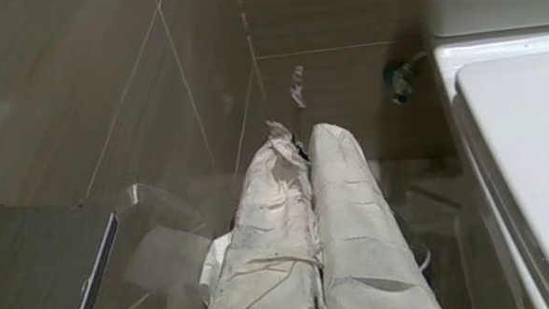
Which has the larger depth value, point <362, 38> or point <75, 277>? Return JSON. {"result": "point <362, 38>"}
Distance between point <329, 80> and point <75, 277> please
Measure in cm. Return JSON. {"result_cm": 93.5}
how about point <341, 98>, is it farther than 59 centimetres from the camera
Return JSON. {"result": true}
